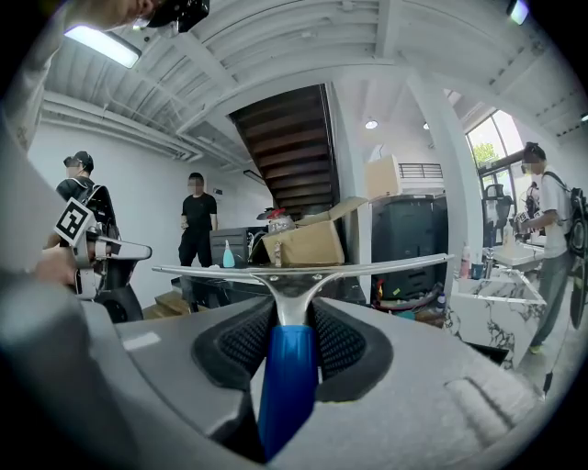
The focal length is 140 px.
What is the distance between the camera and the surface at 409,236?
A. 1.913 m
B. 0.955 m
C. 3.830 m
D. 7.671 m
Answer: B
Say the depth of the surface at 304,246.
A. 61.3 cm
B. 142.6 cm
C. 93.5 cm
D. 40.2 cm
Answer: C
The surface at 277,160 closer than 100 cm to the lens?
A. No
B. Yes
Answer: A
